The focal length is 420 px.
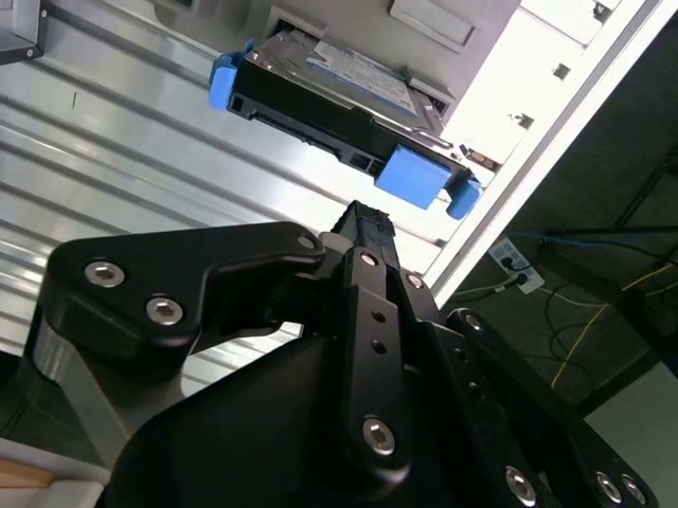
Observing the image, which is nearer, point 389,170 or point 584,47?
point 389,170

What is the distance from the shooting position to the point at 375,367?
0.080 metres

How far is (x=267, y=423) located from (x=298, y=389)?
0.010 meters

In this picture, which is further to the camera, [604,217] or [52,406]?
[604,217]

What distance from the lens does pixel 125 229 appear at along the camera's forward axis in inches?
14.89

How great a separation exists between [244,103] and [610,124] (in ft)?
4.042

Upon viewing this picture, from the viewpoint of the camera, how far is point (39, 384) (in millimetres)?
78

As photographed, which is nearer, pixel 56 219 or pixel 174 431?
pixel 174 431

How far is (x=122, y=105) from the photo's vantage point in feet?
1.046

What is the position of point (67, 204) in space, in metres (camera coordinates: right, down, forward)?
(-0.238, -0.041, 0.366)

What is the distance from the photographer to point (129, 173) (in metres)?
0.348

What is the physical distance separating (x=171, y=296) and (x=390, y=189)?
0.121 m

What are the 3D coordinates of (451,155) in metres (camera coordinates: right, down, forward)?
(0.048, -0.041, 0.177)

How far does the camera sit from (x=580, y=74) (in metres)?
0.298

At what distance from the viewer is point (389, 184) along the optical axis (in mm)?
177

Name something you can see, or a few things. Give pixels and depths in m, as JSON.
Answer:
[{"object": "disk", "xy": [339, 90], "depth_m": 0.176}]

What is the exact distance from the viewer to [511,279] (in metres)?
1.360

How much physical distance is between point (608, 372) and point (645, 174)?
82.5 cm
